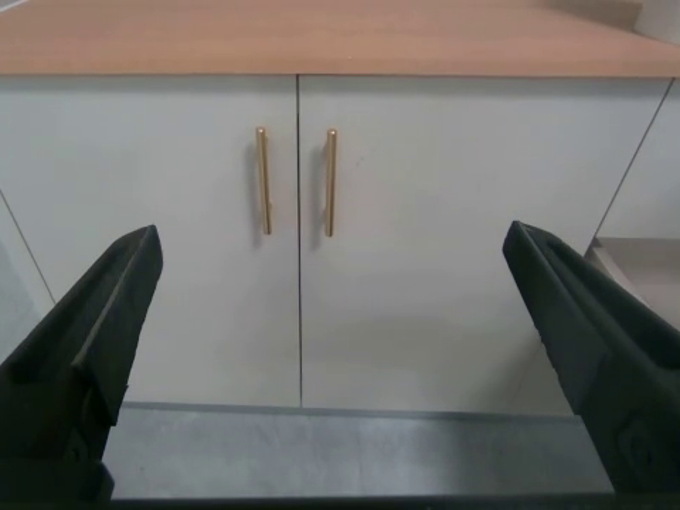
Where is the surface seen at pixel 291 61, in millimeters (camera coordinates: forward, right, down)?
(497, -53, -207)

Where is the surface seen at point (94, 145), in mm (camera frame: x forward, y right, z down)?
(555, -306, -137)

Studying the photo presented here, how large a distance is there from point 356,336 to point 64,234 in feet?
1.609

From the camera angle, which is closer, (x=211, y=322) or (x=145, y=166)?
(x=145, y=166)

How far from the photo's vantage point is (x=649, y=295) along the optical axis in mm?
861

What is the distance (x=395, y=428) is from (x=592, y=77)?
80.5 cm

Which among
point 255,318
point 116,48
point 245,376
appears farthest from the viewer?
point 245,376

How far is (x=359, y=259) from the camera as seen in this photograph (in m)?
0.694

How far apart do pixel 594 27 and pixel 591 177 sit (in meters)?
0.202

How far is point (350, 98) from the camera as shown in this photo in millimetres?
534

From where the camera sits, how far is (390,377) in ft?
2.926

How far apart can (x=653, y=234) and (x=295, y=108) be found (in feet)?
1.726

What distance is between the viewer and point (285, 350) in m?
0.829

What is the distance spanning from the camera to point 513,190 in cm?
62.4

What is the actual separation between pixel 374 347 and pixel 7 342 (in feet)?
1.956

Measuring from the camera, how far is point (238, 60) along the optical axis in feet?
1.622

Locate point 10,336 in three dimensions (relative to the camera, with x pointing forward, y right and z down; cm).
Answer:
(67.7, -51.3, 12.7)

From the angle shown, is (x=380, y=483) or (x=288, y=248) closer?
(x=288, y=248)

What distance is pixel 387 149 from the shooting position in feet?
1.896

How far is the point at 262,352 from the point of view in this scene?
82.9 centimetres

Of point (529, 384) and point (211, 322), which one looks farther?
point (529, 384)

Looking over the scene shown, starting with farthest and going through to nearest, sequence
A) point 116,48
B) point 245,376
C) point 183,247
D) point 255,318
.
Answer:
point 245,376
point 255,318
point 183,247
point 116,48

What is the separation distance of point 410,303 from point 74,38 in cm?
59.6
